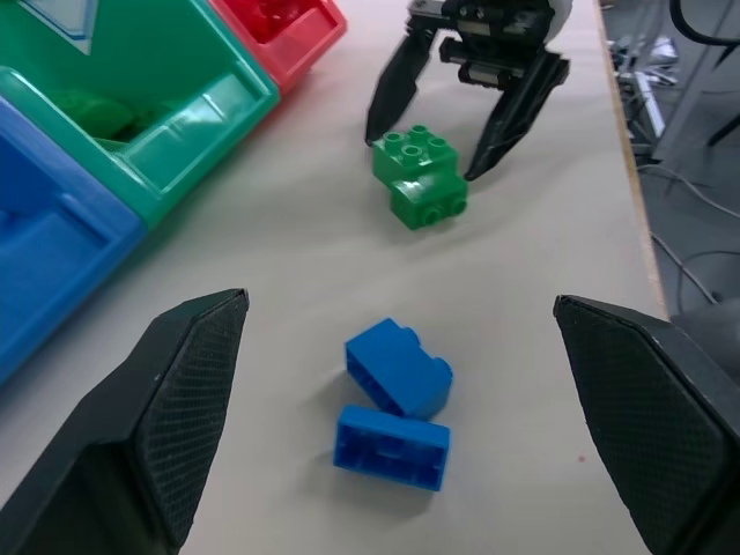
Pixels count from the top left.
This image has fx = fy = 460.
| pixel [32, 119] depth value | 0.157m. |
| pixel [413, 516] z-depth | 0.128m. |
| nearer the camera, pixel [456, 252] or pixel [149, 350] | Pixel [149, 350]. |
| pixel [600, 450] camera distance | 0.082m. |
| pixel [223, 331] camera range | 0.087m. |
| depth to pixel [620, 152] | 0.248m. |
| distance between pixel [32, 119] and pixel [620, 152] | 0.271m. |
